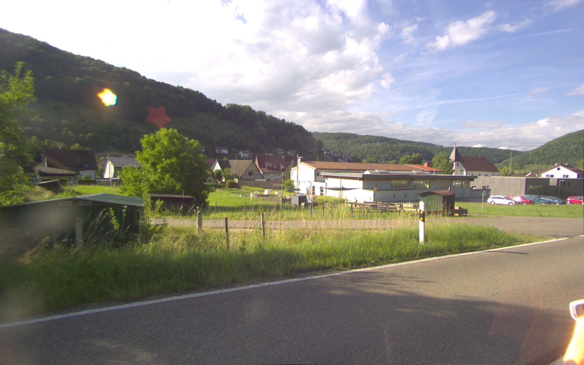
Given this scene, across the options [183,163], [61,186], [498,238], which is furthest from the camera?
[61,186]

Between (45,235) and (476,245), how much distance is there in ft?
30.6

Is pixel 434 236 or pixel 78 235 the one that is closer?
pixel 78 235

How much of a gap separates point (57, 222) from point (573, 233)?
575 inches

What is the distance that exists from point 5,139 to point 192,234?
13.0 ft

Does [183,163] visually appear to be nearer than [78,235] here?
No

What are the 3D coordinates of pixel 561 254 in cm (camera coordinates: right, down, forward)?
(603, 151, 678)

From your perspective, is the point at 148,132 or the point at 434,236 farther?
the point at 148,132

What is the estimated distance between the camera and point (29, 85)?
5703 mm

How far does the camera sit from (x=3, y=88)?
6.29m

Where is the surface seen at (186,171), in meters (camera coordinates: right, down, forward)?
(-11.92, -1.39, 33.29)

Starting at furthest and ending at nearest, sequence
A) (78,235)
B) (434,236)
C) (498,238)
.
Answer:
(498,238)
(434,236)
(78,235)

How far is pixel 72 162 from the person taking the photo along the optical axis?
74357 mm

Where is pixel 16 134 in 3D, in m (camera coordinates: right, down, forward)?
(-5.20, -0.90, 5.61)

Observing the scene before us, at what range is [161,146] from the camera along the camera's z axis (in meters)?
34.1

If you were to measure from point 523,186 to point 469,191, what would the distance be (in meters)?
16.6

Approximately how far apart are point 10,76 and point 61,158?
84760 mm

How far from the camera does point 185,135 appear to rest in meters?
36.5

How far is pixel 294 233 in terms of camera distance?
7.70m

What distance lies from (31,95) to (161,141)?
1187 inches

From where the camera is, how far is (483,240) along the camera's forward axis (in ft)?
25.8

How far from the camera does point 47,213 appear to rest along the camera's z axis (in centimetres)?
622

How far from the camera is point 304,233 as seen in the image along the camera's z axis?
744 centimetres
